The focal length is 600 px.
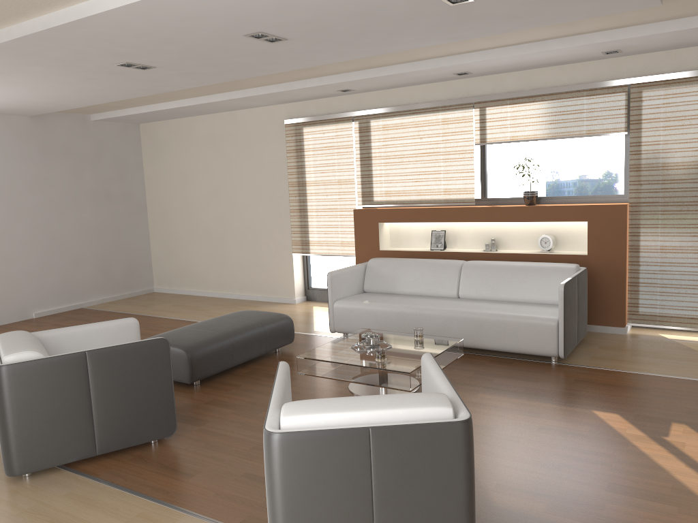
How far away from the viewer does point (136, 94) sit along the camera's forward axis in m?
6.25

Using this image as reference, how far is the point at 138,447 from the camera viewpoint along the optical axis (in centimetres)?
362

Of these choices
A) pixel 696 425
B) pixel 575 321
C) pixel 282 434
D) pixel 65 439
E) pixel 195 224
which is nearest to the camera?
pixel 282 434

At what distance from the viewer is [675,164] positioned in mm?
5267

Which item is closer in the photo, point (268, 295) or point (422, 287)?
point (422, 287)

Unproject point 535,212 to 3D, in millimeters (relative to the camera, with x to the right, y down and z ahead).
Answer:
(1816, -475, 5888)

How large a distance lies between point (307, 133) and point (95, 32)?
3699 millimetres

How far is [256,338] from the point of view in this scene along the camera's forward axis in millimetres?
5146

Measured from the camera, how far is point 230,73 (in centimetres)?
530

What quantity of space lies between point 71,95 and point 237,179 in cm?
240

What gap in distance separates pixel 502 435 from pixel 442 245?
3253 mm

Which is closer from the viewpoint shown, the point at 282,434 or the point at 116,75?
the point at 282,434

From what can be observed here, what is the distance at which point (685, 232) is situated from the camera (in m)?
5.30

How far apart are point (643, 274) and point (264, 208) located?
14.8 feet

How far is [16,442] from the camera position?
125 inches

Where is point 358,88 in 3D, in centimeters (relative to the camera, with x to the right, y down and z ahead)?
(10, -186, 648)

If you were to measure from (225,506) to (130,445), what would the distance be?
0.92m

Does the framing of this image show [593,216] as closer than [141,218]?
Yes

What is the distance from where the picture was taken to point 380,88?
6606 millimetres

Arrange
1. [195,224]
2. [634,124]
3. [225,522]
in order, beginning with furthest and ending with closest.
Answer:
[195,224]
[634,124]
[225,522]

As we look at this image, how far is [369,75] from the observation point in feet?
19.3

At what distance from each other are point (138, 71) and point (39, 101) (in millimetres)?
2025

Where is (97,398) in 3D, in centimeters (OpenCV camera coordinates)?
(-141, 77, 338)
